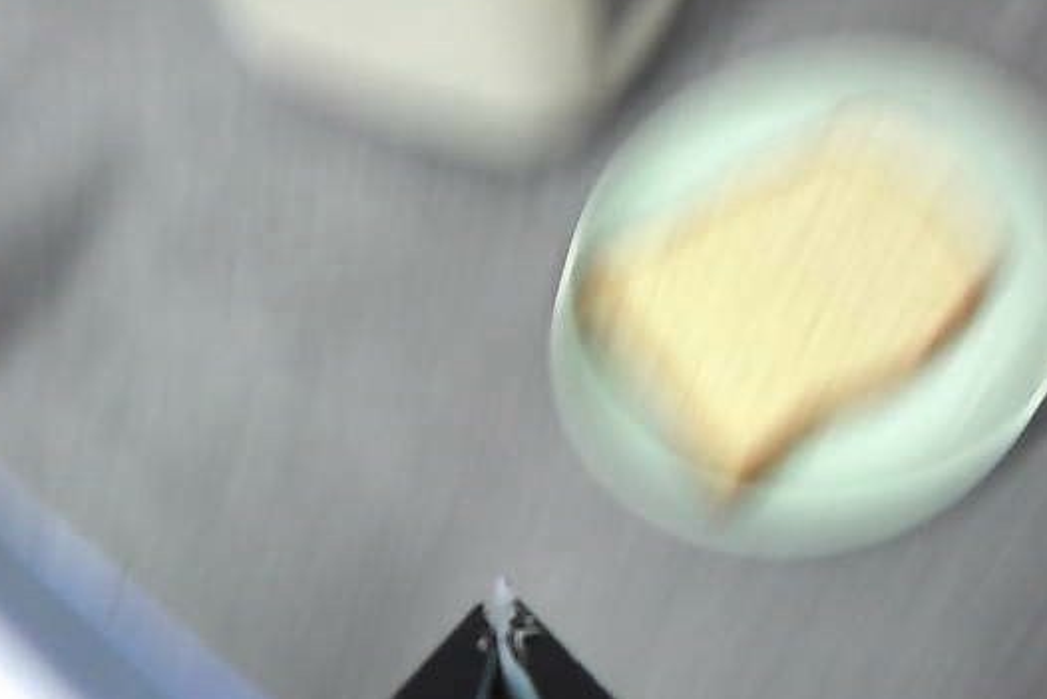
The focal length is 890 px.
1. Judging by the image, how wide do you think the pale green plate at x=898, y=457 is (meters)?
0.228
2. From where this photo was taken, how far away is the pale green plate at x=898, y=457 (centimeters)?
35.7
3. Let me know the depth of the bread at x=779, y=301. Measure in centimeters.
39.0
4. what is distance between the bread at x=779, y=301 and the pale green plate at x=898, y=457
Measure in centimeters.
8.3
